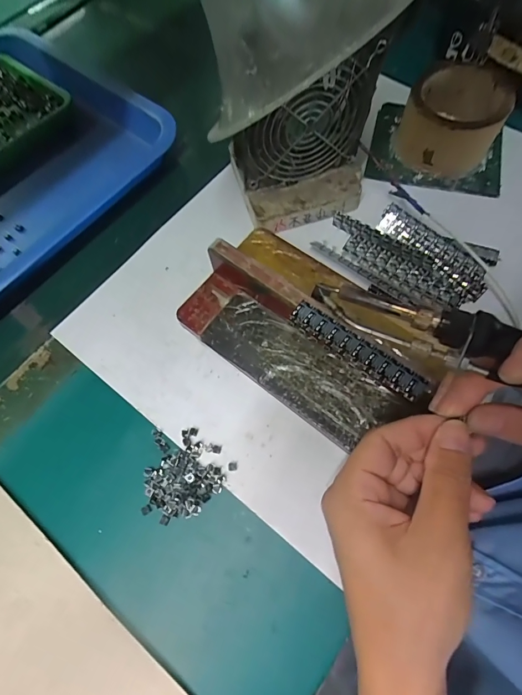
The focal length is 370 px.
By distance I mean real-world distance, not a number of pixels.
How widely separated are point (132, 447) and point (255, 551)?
12.8 centimetres

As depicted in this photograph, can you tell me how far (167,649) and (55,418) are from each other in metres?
0.199

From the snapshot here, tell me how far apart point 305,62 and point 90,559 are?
377mm

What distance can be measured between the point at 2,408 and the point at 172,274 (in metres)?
0.194

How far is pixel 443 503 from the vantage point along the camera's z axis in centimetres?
17.6

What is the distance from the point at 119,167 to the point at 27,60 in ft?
0.749

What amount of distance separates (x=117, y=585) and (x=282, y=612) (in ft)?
0.395

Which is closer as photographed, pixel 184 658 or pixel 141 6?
pixel 184 658

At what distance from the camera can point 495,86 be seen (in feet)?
1.220

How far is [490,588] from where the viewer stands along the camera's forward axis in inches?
10.03

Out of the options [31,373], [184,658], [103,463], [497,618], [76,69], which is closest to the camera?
[497,618]

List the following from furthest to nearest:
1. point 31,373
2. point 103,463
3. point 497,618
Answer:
point 31,373 > point 103,463 > point 497,618

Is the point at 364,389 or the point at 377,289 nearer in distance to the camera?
the point at 364,389

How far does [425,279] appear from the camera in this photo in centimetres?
34.1

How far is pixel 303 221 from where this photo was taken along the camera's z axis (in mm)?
383

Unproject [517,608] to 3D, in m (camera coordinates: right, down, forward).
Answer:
(0.160, 0.163, 0.230)

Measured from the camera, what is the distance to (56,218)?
0.404 m

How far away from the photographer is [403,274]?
346mm

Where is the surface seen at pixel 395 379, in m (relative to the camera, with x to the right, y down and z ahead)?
(0.094, 0.022, 0.259)

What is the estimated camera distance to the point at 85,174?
0.429 m

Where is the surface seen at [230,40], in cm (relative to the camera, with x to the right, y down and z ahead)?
(-2.2, -21.5, 25.8)

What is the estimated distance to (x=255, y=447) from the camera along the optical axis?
0.997 ft

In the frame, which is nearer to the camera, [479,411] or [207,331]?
[479,411]
